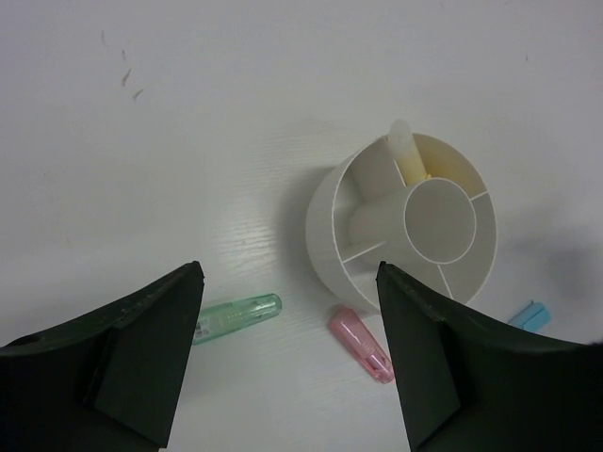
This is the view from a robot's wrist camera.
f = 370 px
Of point x=91, y=352 and point x=22, y=255, the camera is closer to point x=91, y=352.
The vector from point x=507, y=251 to point x=539, y=196 has a length of 8.8 cm.
Of point x=539, y=196 and point x=120, y=159, the camera is closer to point x=120, y=159.
The distance from the camera to point x=507, y=251 minus the distance to point x=127, y=182 comes out to 11.0 cm.
Seen from the camera, point x=65, y=281 lies at a depth of 29.1 cm.
Between point x=65, y=281 and point x=22, y=255, the distance is 3.7 cm.
The 3D distance between point x=120, y=159 and point x=127, y=182 comes to 2.0 cm.
